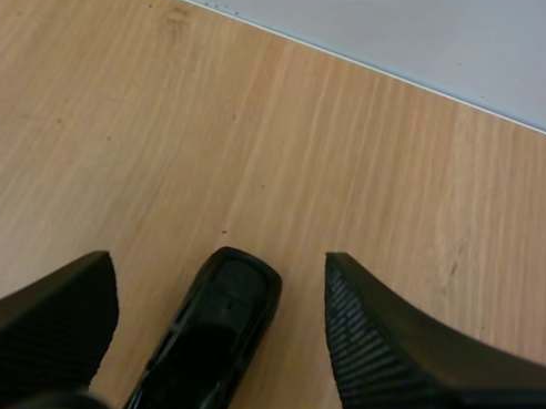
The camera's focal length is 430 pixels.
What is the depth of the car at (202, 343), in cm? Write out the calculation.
Physical size ~ 2.6 cm
Edges: (170, 326), (246, 367)
Size in the image = sqrt((246 - 170)**2 + (367 - 326)**2) = 86 px
Depth = focal length * physical size / size in the image = 430 * 2.6 / 86 = 13.0 cm
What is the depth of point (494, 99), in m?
0.187
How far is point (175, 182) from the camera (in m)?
0.162
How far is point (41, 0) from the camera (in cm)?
18.3
